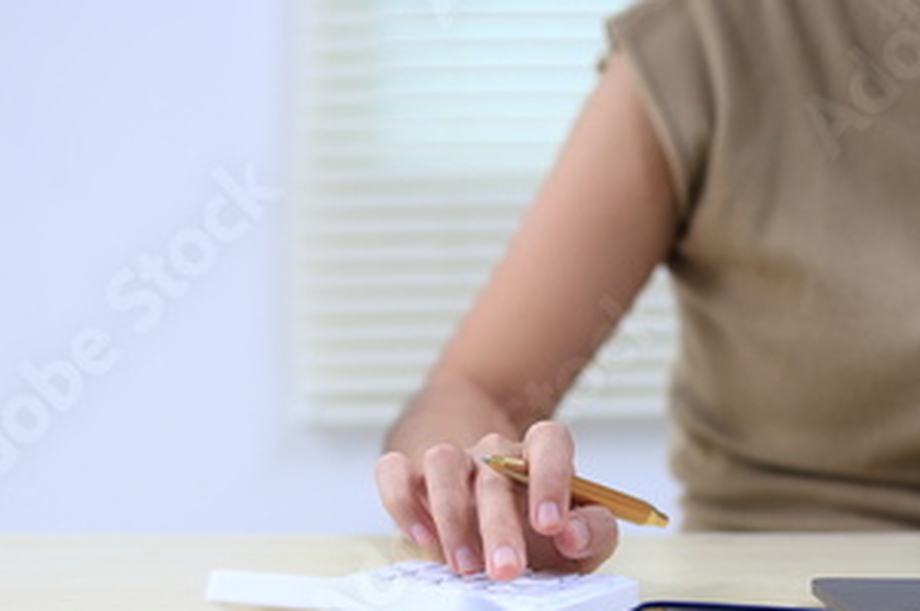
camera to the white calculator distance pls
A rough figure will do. 1.0 meters
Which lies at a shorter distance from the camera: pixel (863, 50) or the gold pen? The gold pen
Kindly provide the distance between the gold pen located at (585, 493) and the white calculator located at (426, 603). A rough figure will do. 0.2 meters
